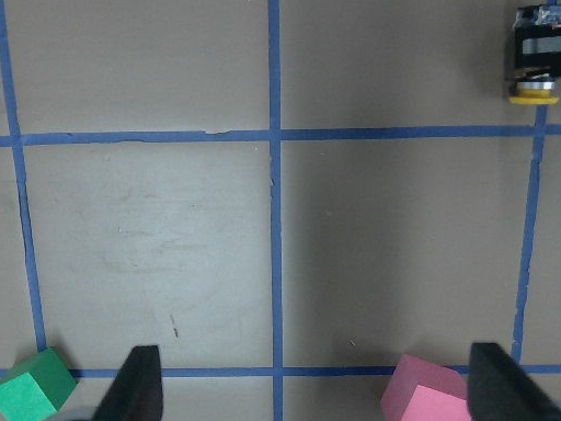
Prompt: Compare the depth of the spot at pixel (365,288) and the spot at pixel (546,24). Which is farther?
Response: the spot at pixel (365,288)

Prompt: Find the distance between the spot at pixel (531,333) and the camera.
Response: about 50 centimetres

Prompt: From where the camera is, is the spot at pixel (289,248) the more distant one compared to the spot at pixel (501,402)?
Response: yep

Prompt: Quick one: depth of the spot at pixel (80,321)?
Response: about 50 centimetres

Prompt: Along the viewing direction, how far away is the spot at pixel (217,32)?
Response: about 45 centimetres

